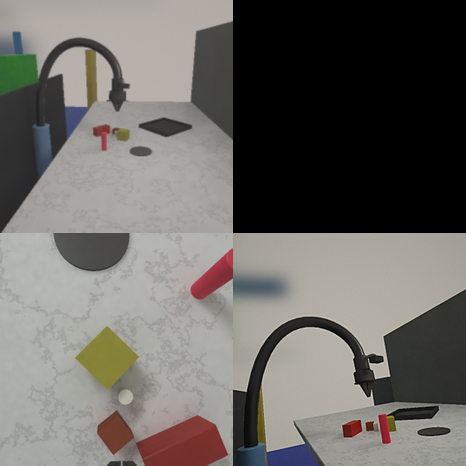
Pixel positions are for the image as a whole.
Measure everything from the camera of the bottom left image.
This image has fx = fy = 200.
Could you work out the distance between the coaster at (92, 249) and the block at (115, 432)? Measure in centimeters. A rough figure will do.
23 cm
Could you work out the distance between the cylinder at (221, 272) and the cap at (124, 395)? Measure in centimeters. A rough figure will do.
16 cm
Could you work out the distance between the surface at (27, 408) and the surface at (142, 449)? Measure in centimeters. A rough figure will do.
14 cm
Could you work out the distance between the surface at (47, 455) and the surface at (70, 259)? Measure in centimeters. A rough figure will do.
24 cm
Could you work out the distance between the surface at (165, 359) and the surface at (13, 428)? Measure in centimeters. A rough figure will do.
20 cm
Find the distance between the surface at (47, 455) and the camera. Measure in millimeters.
235 mm
